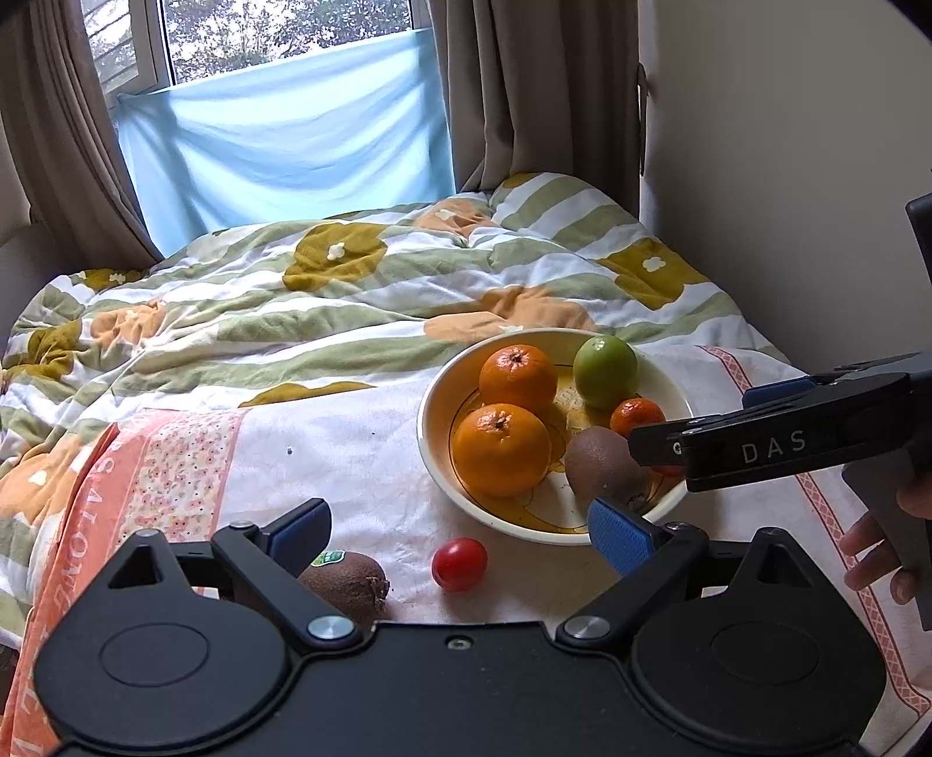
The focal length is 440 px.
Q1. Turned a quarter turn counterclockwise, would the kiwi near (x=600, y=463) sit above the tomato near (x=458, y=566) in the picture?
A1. yes

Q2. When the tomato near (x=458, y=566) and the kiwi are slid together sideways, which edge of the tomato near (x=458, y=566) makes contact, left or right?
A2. right

